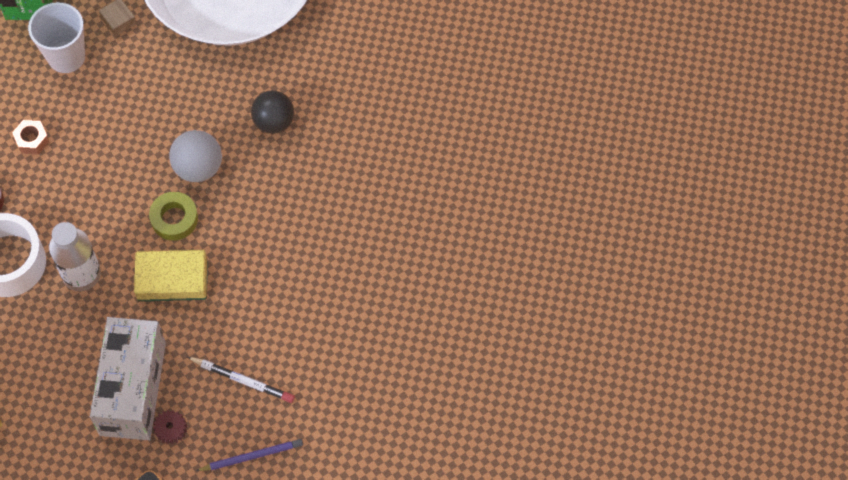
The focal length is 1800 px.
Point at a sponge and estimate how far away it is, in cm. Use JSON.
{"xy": [170, 275], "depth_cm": 224.3}
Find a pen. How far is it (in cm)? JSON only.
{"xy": [252, 455], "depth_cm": 217.0}
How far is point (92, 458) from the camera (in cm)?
217.7
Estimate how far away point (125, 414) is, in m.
2.121
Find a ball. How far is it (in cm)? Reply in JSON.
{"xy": [195, 156], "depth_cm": 227.4}
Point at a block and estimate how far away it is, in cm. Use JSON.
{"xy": [117, 17], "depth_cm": 240.6}
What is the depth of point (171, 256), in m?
2.254
